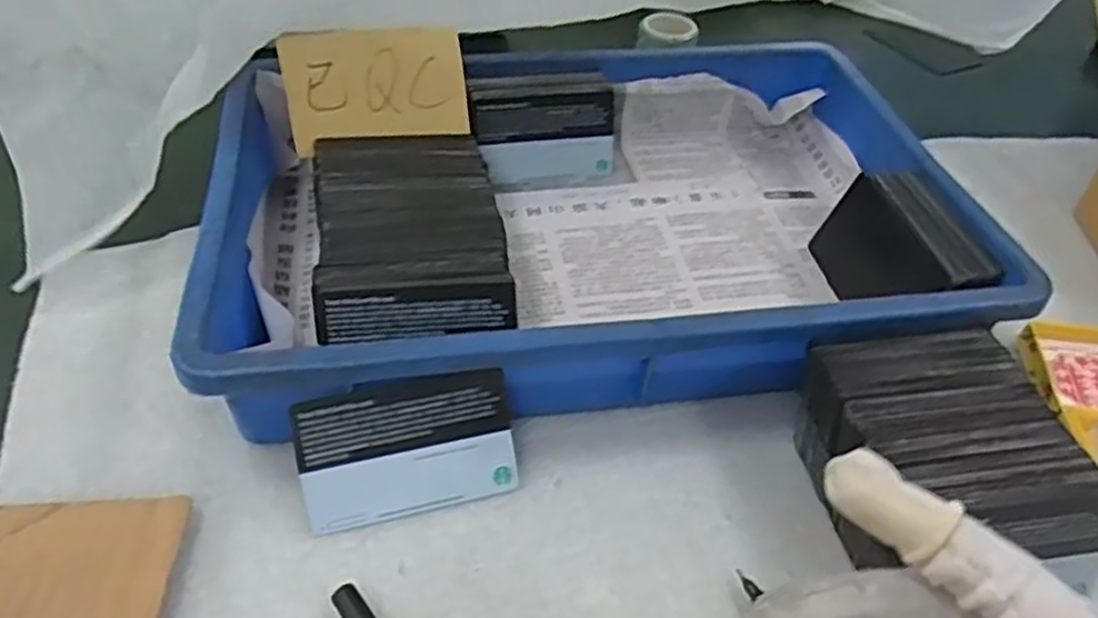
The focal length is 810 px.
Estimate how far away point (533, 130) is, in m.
0.488
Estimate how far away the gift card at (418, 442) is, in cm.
32.9
